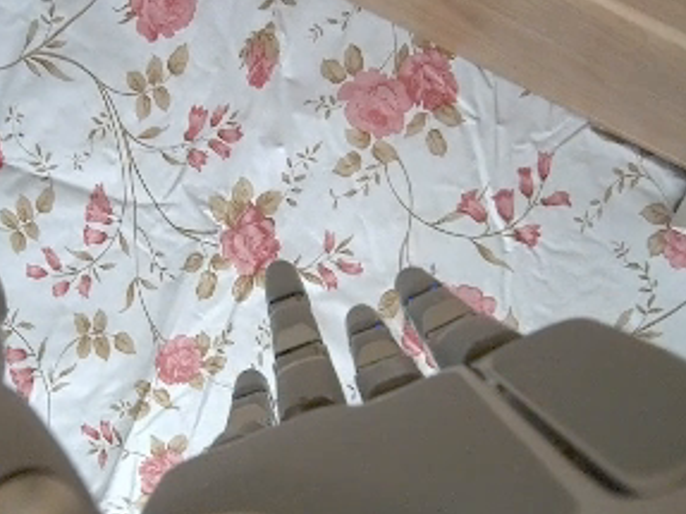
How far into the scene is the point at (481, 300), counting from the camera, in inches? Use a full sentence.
Looking through the camera, the point at (481, 300) is about 20 inches away.
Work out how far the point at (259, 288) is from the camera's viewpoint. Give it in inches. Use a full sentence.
Judging by eye, the point at (259, 288) is 19 inches from the camera.
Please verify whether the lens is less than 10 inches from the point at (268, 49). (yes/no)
no
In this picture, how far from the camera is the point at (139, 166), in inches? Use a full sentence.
Measured from the camera, the point at (139, 166) is 19 inches away.
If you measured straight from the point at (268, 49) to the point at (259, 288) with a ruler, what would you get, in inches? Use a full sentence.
The Euclidean distance from the point at (268, 49) to the point at (259, 288) measures 8 inches.
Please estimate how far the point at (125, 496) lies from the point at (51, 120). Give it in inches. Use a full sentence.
Between the point at (125, 496) and the point at (51, 120), the distance is 14 inches.
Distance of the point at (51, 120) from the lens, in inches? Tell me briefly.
The depth of the point at (51, 120) is 18 inches.
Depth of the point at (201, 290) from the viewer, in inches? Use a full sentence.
From the lens, the point at (201, 290) is about 19 inches away.
